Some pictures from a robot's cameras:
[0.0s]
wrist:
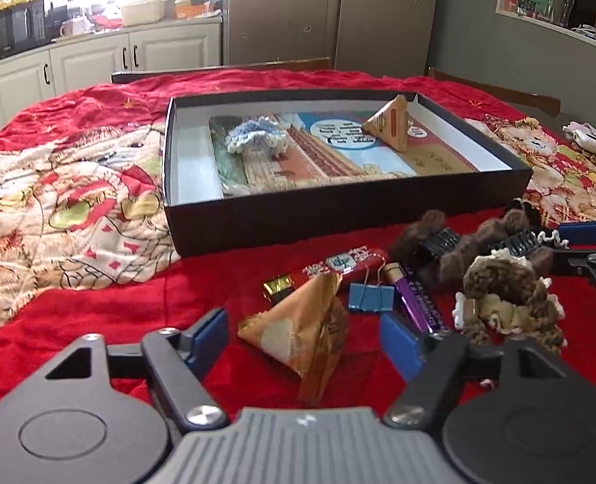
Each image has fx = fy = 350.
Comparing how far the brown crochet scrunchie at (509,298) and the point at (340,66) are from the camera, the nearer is the brown crochet scrunchie at (509,298).
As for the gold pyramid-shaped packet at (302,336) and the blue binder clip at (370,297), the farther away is the blue binder clip.
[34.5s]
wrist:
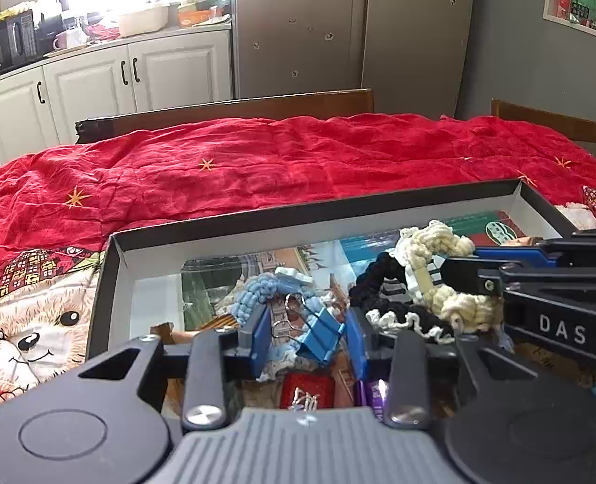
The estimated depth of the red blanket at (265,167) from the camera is 31.9 cm.
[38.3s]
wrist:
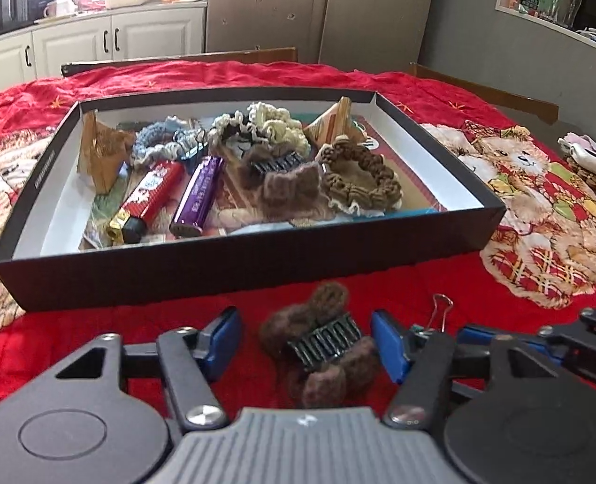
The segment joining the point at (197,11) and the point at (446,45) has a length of 112.9 cm.
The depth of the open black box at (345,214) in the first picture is 23.7 cm.
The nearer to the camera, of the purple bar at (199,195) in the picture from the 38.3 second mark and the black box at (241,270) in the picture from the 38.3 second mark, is the black box.
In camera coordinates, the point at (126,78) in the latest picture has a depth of 42.1 cm.
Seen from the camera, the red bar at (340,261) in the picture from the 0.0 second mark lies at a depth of 21.2 cm.
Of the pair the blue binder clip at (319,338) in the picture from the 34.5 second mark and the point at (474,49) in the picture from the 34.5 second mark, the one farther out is the point at (474,49) in the picture from the 34.5 second mark.
